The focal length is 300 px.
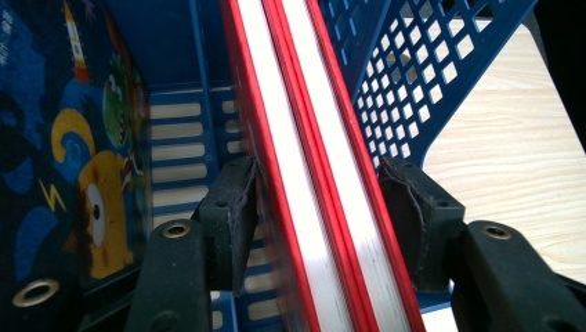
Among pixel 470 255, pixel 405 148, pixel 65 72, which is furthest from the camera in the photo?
pixel 405 148

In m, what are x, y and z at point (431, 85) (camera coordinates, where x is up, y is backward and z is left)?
(0.061, -0.227, -0.107)

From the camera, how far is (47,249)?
0.395 ft

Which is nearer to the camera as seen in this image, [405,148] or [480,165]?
[405,148]

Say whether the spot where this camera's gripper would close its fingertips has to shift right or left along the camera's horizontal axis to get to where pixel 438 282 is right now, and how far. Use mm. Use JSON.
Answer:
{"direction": "right", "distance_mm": 29}

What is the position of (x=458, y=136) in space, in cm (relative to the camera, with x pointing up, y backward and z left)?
(3.8, -38.6, -21.7)

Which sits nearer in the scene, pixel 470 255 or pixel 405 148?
pixel 470 255

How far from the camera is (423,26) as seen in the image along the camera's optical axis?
8.93 inches

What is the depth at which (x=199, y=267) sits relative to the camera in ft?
0.197

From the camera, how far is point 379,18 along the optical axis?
0.137 meters

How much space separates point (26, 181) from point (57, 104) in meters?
0.044

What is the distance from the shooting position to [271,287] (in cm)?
28.8

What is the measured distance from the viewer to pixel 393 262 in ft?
0.252

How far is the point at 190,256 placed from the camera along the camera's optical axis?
6.3 cm

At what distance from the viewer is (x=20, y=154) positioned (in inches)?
4.31

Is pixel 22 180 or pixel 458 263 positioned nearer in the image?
pixel 458 263

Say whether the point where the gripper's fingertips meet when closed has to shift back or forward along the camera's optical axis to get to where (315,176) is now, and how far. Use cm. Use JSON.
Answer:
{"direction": "back", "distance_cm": 3.1}

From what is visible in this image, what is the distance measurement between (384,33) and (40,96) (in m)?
0.262

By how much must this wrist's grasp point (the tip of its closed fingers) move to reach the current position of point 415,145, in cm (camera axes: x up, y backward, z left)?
(2.3, -14.1, -9.5)

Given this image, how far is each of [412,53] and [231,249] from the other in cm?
23.1

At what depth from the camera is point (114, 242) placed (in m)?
0.188

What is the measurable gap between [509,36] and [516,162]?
0.294 metres

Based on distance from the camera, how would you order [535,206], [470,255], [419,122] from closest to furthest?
[470,255] < [419,122] < [535,206]

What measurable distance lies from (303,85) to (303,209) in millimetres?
37

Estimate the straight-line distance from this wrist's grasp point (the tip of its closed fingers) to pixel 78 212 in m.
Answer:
0.122

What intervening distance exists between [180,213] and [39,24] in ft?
0.651

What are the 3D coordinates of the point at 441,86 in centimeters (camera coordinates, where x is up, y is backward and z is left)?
(5.8, -21.6, -10.9)
